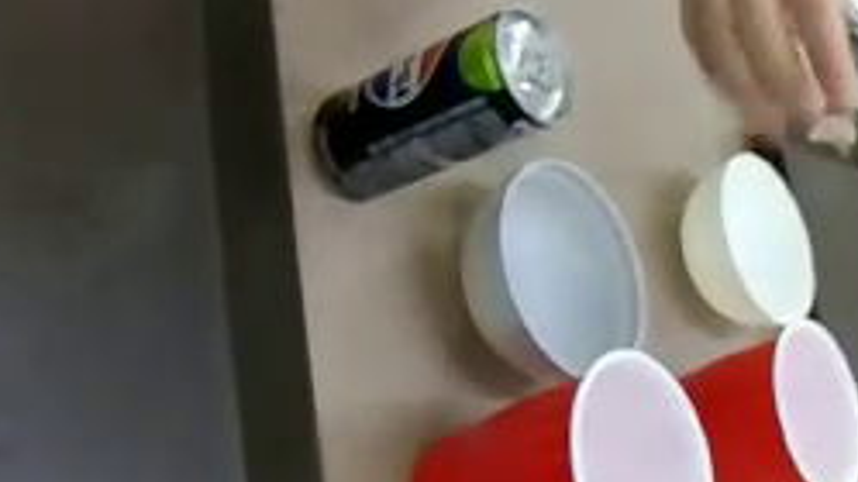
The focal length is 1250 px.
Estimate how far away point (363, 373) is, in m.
0.536
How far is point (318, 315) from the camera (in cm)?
52.1
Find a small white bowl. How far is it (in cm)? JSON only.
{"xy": [553, 259], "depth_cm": 63.4}
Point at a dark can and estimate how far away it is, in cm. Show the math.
Pixel: (491, 84)
Opposite edges: (418, 52), (469, 157)
Size in pixels = sqrt((469 - 418)^2 + (157 - 52)^2) = 117 px
Real size ≈ 4.9 cm
Distance from the camera = focal length * real size / size in pixels = 1250 * 4.9 / 117 = 52.4 cm
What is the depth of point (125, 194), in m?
0.448
